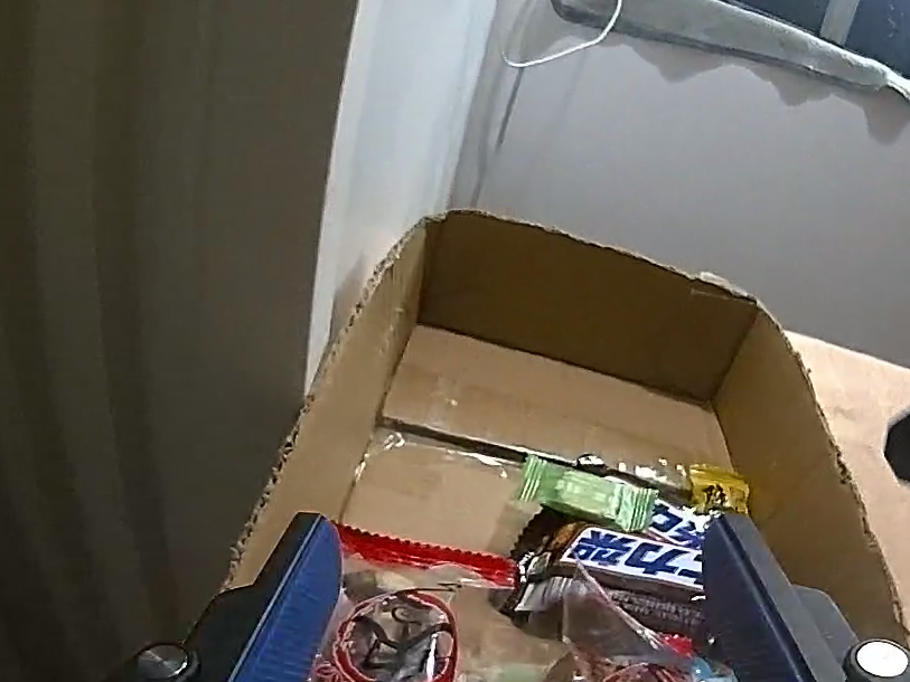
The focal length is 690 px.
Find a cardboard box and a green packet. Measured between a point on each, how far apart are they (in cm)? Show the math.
Cardboard box: pixel (500, 331), depth: about 33.0 cm
Green packet: pixel (593, 498), depth: about 22.8 cm
Difference across the image: about 6.8 cm
Depth difference = 33.0 - 22.8 = 10.2 cm
Distance = sqrt(difference across the image^2 + depth difference^2) = sqrt(6.8^2 + 10.2^2) = 12.3 cm
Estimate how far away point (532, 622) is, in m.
0.208
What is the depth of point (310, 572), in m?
0.102
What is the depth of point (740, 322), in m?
0.318
